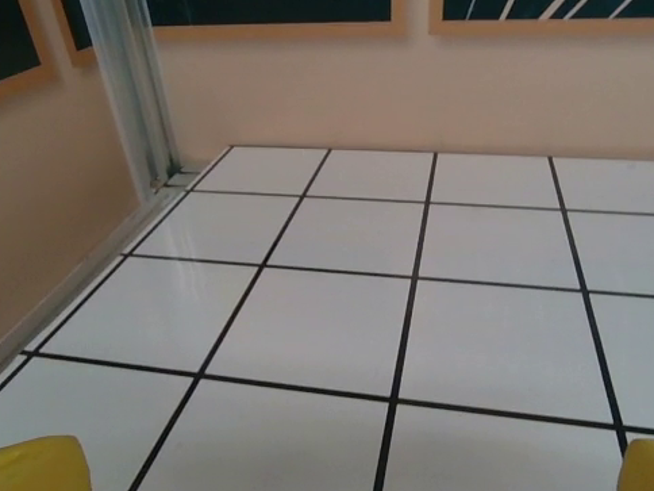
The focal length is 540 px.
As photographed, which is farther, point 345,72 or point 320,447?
point 345,72

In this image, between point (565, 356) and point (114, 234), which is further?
point (114, 234)

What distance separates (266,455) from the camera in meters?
0.228

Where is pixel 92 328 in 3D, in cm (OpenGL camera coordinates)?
(-13.6, -4.8, -31.2)

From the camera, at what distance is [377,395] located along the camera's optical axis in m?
0.252

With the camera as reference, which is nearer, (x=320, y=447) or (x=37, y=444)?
(x=37, y=444)

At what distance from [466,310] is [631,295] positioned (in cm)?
9.7

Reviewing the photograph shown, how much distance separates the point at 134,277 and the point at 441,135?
0.964 feet

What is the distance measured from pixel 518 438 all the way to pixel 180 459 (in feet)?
0.482

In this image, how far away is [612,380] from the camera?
248mm

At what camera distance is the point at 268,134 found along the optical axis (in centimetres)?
52.9

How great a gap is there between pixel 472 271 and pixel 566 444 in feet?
0.433

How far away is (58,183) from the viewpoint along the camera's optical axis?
431mm

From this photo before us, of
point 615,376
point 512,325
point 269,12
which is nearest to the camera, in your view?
point 615,376

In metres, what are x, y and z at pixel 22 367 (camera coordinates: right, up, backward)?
(-0.164, -0.066, -0.288)

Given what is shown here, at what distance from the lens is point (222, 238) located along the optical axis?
0.388 metres

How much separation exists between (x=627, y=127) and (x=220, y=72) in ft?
1.195

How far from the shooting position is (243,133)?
1.754 feet

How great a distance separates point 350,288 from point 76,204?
0.855 ft

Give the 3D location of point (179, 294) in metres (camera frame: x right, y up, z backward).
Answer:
(-0.092, -0.031, -0.334)

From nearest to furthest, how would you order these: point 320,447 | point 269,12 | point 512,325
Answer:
point 320,447
point 512,325
point 269,12

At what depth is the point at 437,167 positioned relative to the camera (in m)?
0.468

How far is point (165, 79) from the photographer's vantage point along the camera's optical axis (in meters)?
0.522
